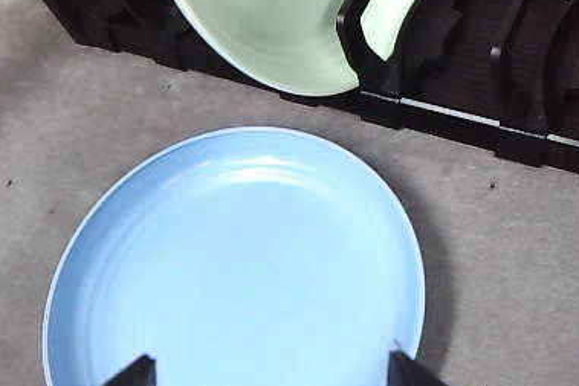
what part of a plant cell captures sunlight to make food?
the chloroplast

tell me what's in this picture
a light blue plate sits on a grayish surface, with a pale green plate in a black rack behind it and dark gripper tips at the bottom edge.

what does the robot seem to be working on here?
it looks like it's handling plates, maybe putting them in or taking them out of a rack.

Relative to my fingertips, how far to the side is the blue plate near 231,305? In centimeters, please. Format: JSON Positive means left.
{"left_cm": 1.9}

I'd like the distance from the camera to the blue plate near 231,305. In centimeters, please. Format: JSON
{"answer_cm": 36.3}

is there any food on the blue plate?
no, the blue plate is empty.

In the direction the gripper is pointing, how far off is the rack near 561,48? In centimeters, please. Format: JSON
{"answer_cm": 26.3}

what correction lines the end effector up with the rack near 561,48? horizontal and vertical
In centimeters, please. Format: JSON Count left and down as positive.
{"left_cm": -15.3, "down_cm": -2.1}

